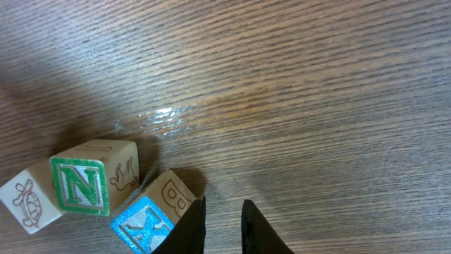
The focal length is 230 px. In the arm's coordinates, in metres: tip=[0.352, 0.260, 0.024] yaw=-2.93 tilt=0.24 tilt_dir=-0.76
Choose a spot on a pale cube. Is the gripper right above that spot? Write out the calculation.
Pale cube: at (25, 204)
Spot straight below the gripper: (232, 173)
Offset right in the picture ≈ -0.106 m
Offset up in the picture ≈ -0.013 m
Picture right, in the arm's axes = (cos(yaw), sin(yaw)) = (cos(-2.93), sin(-2.93)) = (-0.978, -0.210)
Picture up, in the arm's axes = (-sin(yaw), cos(yaw)) = (0.210, -0.978)
Move = offset right × picture right + offset up × picture up = -0.106 × (-0.978, -0.210) + (-0.013) × (0.210, -0.978) = (0.101, 0.035) m
Goal = tip + move = (0.352, 0.260) + (0.101, 0.035) = (0.453, 0.295) m
Distance to move = √(0.101² + 0.035²) = 0.107 m
Lined up (within 0.02 m)? 0.107 ≥ 0.02, so no
